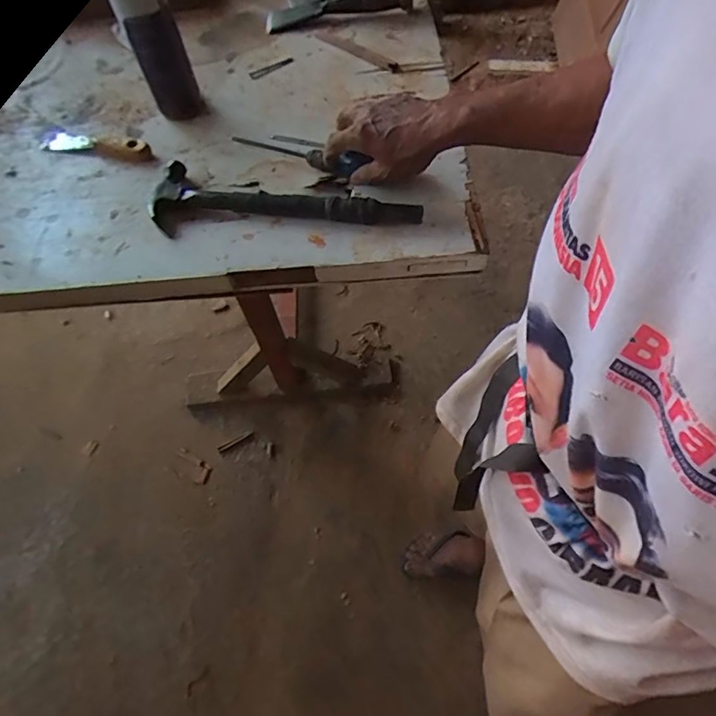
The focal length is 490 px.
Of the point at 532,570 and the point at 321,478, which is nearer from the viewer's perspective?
the point at 532,570

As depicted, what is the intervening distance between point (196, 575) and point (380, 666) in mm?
480

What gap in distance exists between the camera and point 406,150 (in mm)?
505

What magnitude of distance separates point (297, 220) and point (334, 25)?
40.7cm

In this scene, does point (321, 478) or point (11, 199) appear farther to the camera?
point (321, 478)

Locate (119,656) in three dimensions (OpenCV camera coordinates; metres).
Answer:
(-0.544, 0.680, 1.122)

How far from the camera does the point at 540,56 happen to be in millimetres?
2043

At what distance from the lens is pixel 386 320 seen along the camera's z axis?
1522mm

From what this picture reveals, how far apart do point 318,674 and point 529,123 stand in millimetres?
1159

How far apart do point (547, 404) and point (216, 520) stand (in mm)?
1115

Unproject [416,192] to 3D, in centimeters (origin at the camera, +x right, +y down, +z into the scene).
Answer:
(7.2, -20.3, 60.3)

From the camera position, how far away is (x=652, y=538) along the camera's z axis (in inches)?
9.70

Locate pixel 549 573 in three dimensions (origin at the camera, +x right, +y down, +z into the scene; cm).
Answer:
(17.9, 20.2, 46.2)

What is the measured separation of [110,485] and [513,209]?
152.7 cm

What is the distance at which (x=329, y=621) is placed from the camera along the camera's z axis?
116.6cm

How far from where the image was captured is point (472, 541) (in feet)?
3.671

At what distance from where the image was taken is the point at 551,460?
1.140 feet

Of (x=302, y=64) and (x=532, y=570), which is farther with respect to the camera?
(x=302, y=64)

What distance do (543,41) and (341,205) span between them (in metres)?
2.067

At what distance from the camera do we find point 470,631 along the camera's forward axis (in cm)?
111.5

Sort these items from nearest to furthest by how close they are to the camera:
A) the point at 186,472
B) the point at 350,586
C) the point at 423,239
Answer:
the point at 423,239 < the point at 350,586 < the point at 186,472

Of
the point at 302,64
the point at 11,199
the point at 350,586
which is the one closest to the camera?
the point at 11,199

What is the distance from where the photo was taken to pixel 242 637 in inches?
44.36
